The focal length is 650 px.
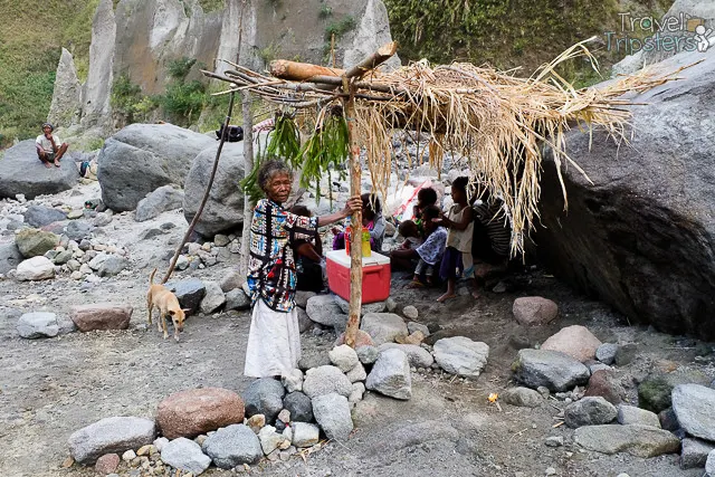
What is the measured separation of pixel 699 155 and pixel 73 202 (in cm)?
1255

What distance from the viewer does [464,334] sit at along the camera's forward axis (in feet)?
19.9

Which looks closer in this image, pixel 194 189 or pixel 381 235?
pixel 381 235

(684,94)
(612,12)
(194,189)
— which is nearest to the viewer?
(684,94)

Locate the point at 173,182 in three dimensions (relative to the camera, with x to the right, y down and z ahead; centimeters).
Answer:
(-353, -107, 1253)

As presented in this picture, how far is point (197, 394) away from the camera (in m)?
4.39

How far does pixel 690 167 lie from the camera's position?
4547mm

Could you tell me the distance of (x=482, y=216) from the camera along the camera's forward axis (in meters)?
7.16

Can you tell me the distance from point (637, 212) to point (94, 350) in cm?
494

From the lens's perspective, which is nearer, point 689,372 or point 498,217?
point 689,372

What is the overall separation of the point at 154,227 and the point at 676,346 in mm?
8226

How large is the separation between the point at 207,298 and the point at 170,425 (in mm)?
3042

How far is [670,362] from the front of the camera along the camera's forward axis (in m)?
4.73

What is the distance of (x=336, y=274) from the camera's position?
635 cm

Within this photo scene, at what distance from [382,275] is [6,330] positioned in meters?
4.01

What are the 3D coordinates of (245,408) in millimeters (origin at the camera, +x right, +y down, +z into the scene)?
(-769, 1164, 4473)

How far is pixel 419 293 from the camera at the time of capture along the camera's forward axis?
730cm

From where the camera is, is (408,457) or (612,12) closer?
(408,457)

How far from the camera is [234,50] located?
16.5 meters

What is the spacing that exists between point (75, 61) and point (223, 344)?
3133 centimetres

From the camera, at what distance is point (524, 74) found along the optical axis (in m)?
15.5

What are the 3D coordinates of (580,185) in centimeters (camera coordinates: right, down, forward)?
(173, -41, 506)

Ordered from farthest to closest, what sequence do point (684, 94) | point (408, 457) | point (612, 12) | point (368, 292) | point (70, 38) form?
point (70, 38) > point (612, 12) > point (368, 292) > point (684, 94) > point (408, 457)
